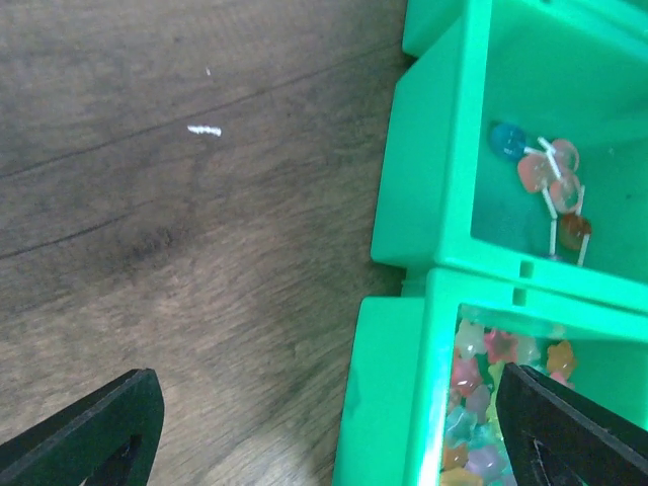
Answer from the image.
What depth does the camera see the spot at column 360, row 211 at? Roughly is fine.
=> ~21 cm
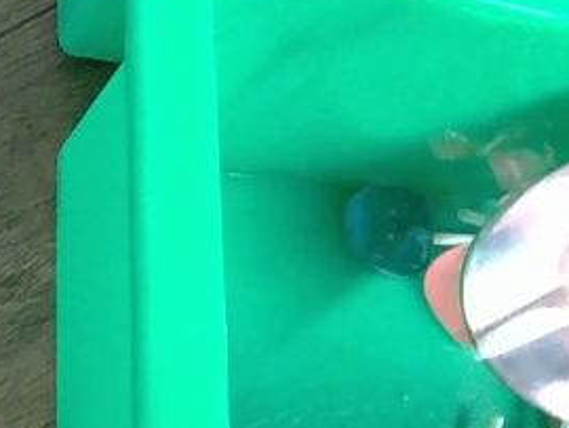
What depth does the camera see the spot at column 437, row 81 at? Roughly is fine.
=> ~15 cm
